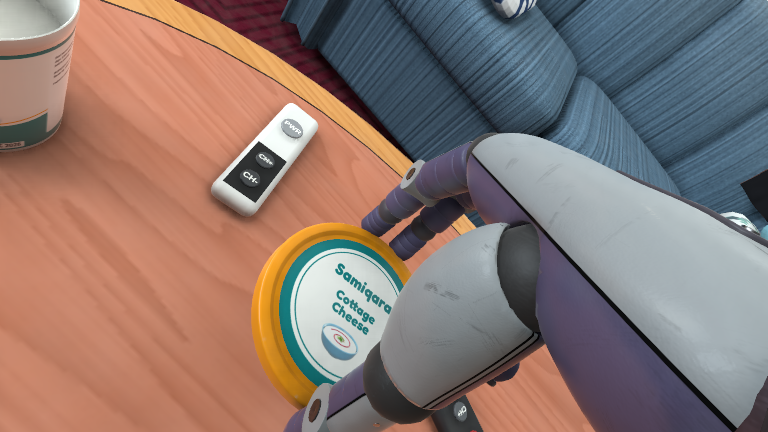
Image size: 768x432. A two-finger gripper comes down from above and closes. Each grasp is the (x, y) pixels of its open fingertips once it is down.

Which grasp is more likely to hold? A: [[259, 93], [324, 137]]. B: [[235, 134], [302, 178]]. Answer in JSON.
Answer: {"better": "B", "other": "off_balance"}

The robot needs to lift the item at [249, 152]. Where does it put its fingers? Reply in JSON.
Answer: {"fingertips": [[241, 136], [296, 177]]}

